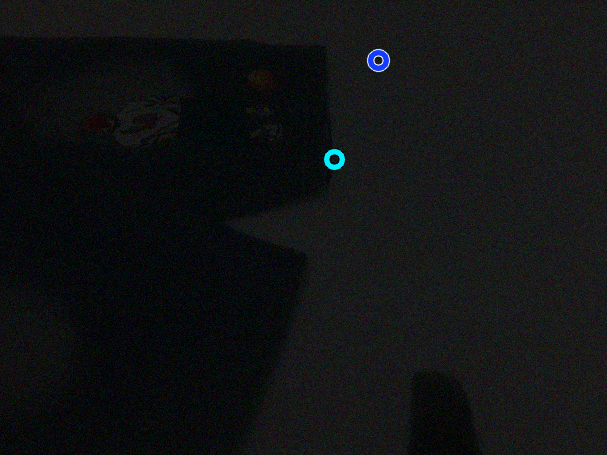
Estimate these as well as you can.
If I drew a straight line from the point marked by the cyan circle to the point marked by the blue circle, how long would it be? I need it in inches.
5.3 in

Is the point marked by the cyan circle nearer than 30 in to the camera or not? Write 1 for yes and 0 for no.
1

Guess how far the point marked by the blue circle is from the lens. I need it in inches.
27.2 in

